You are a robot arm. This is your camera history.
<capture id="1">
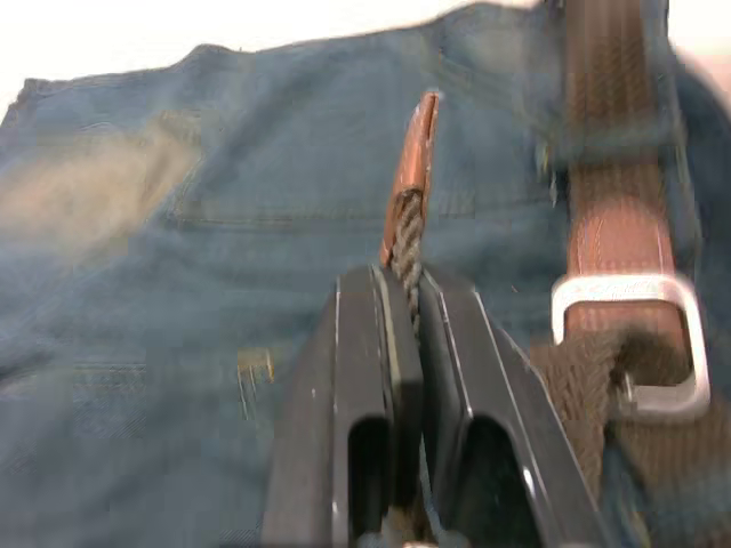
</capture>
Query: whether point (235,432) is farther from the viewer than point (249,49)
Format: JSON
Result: {"estimate": false}
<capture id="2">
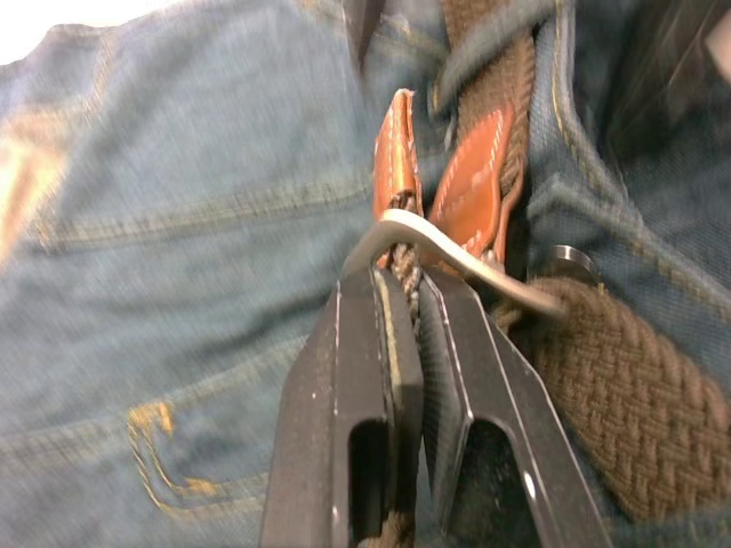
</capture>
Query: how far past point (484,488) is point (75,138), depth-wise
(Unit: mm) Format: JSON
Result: {"estimate_mm": 181}
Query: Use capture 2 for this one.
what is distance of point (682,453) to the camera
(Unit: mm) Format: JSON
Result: {"estimate_mm": 71}
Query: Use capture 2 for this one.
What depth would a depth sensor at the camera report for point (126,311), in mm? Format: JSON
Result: {"estimate_mm": 176}
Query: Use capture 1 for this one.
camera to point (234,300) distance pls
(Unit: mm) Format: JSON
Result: {"estimate_mm": 210}
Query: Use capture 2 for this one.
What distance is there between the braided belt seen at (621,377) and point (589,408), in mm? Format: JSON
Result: {"estimate_mm": 9}
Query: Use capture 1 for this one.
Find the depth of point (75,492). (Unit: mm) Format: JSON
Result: {"estimate_mm": 181}
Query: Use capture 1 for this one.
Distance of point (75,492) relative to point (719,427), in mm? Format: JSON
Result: {"estimate_mm": 227}
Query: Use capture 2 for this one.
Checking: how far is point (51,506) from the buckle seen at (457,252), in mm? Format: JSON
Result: {"estimate_mm": 160}
